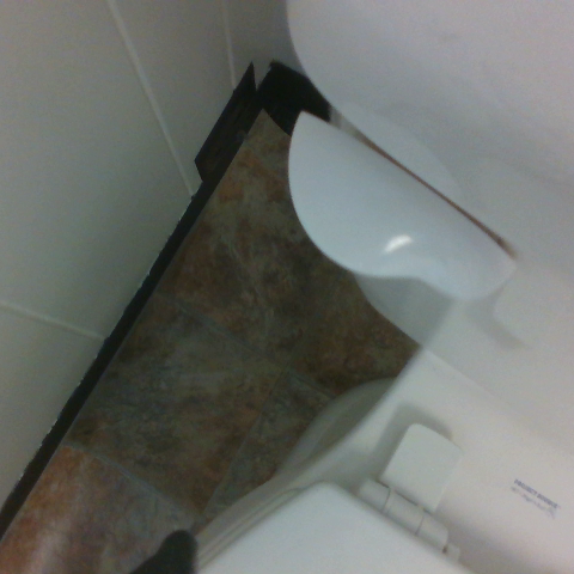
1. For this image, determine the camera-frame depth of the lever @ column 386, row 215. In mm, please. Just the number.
195
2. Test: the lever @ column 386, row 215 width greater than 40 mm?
No
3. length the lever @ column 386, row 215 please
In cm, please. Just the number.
6.6
